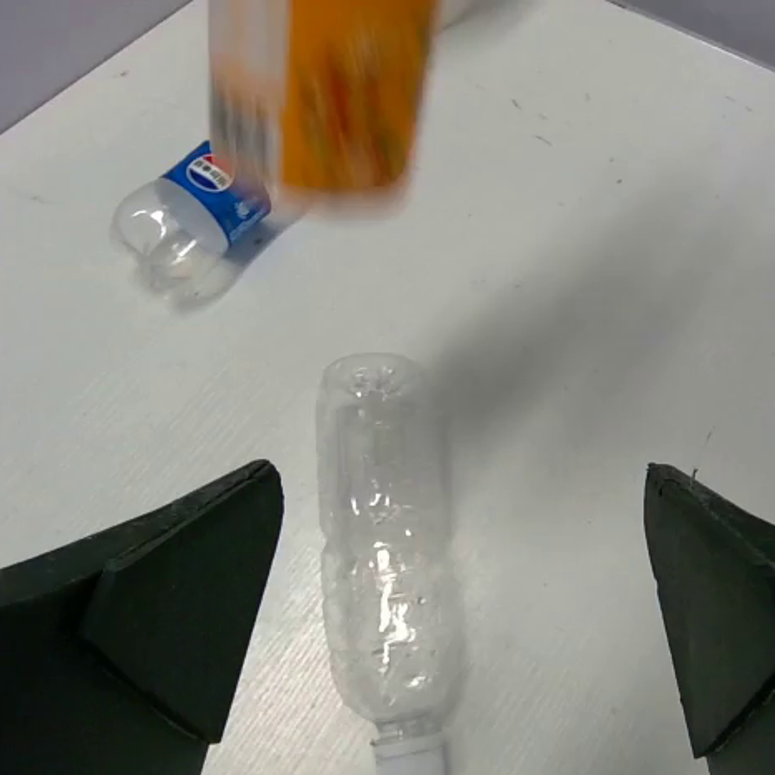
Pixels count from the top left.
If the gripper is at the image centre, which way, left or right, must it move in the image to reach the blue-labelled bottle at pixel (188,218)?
left
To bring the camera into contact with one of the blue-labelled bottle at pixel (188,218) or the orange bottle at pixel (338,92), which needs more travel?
the blue-labelled bottle
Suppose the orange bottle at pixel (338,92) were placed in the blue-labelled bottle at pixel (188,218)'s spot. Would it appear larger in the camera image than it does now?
no
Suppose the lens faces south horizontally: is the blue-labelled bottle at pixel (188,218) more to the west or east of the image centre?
east
